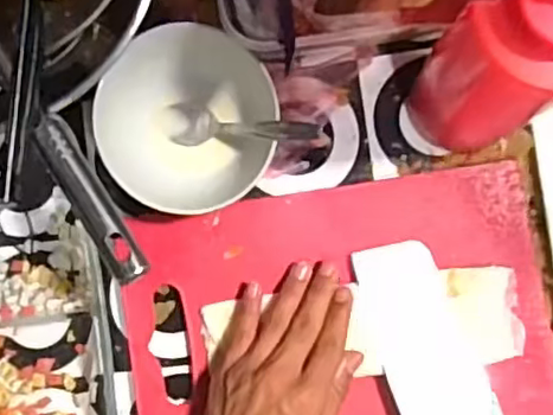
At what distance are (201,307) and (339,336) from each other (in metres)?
0.098

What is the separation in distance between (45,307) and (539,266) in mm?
334

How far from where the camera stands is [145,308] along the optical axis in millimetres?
494

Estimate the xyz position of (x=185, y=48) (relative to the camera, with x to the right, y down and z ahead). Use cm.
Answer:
(-6.3, -10.8, 47.9)

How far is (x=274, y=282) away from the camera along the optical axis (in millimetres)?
500

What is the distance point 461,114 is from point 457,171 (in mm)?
39

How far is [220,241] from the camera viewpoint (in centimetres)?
50.1

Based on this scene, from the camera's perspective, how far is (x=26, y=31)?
0.400m

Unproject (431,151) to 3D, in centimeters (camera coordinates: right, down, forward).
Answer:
(10.5, -3.9, 50.3)

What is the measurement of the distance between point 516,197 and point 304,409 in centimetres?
19.9

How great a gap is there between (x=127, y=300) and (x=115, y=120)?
12.6cm

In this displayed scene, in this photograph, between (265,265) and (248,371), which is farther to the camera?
(265,265)

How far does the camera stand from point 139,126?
1.567 feet

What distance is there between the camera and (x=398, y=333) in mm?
484

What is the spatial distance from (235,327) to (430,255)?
140 mm

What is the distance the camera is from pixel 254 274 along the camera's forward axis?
1.642 ft

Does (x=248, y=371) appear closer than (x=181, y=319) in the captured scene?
Yes

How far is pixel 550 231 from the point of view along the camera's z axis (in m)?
0.488

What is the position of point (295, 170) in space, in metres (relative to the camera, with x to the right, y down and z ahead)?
(0.012, -0.026, 0.505)

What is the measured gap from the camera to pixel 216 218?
50.2 cm

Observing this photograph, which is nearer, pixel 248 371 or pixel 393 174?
pixel 248 371
